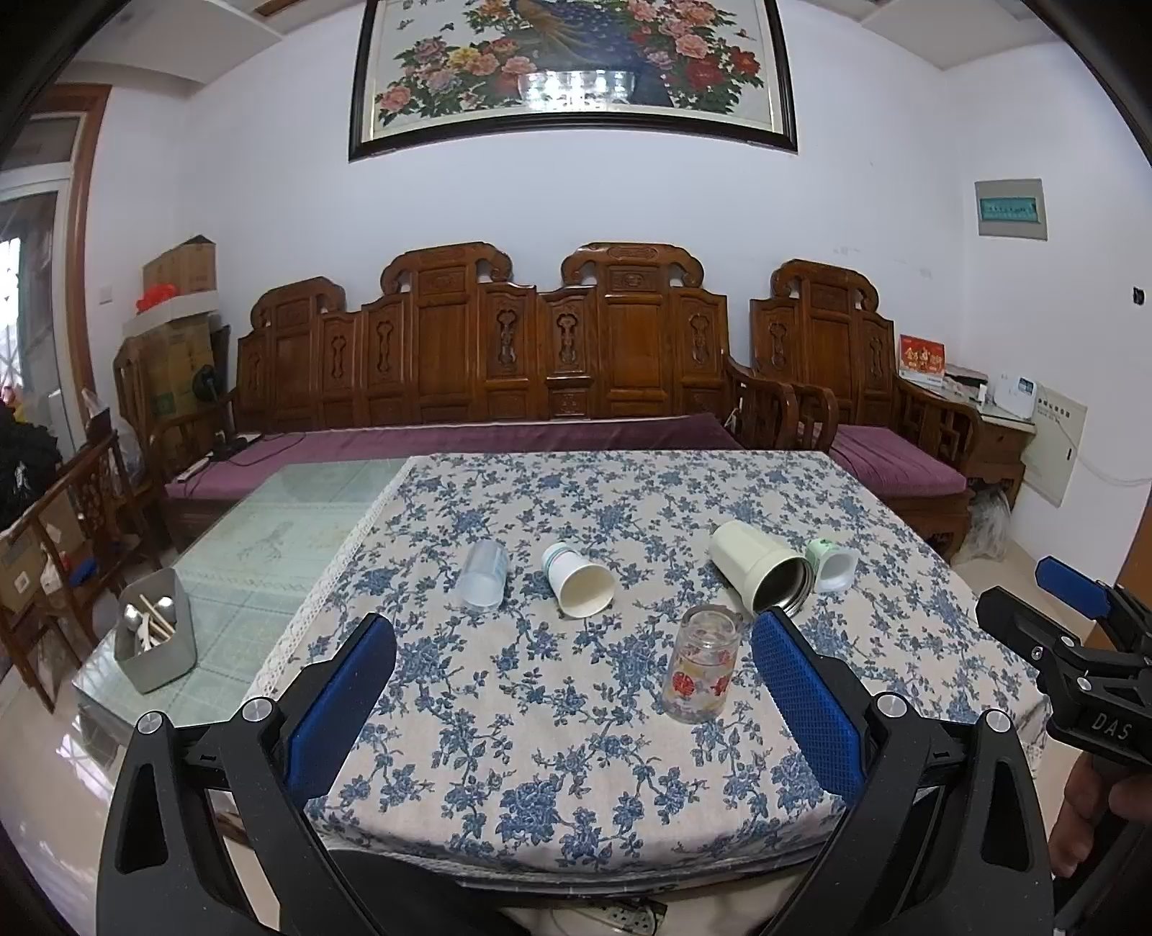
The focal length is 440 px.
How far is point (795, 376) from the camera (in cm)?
155.1
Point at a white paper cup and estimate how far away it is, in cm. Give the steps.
Position in the image: (585, 586)
Opposite edges: (552, 589), (603, 566)
Size in the image = √((603 - 552)² + (589 - 566)²) = 56 px
Real size ≈ 6.3 cm
Distance = focal length × real size / size in the image = 440 × 6.3 / 56 = 49.5 cm
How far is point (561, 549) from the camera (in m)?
0.55
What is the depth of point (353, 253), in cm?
146.5
